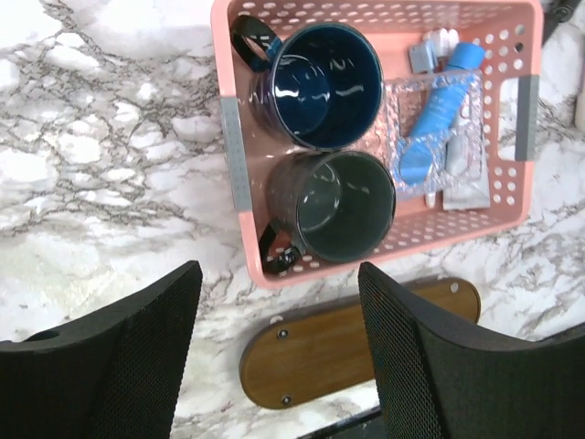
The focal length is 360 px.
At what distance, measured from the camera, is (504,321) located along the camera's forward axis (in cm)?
51.8

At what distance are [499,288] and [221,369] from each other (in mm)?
390

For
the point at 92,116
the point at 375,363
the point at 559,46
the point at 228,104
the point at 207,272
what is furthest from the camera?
the point at 559,46

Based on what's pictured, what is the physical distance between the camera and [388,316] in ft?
0.352

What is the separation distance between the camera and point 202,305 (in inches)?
13.78

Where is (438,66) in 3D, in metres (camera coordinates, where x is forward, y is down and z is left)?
(0.365, -0.162, -0.147)

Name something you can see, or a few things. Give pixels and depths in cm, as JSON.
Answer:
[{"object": "basket", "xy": [233, 165], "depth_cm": 24.9}]

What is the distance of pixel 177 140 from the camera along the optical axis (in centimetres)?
31.1

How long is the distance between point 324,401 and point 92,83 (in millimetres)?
407

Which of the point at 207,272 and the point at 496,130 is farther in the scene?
the point at 496,130

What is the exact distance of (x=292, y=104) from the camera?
0.329 metres

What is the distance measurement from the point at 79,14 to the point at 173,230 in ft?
0.597

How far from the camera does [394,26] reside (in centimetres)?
33.2

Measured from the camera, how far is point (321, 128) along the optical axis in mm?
331

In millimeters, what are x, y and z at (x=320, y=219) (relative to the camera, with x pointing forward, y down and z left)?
(362, -5, -25)

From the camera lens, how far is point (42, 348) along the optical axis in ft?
0.199

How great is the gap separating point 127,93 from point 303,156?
0.153 metres

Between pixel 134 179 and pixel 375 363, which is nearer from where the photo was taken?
pixel 375 363
